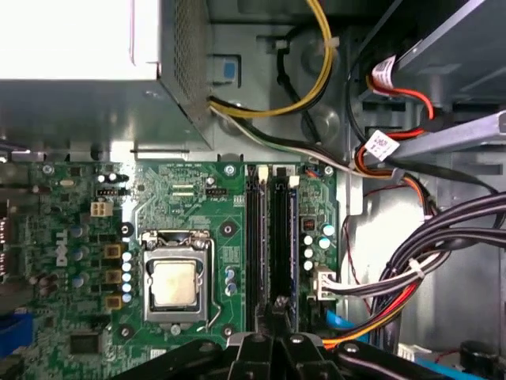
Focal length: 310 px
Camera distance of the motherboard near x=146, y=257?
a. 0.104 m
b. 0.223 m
b.

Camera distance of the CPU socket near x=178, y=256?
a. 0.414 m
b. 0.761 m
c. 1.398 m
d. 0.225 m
d.

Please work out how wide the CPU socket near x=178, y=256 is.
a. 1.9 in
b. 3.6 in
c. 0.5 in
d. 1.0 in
a.

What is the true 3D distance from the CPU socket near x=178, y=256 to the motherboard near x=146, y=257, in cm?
2.2 cm.

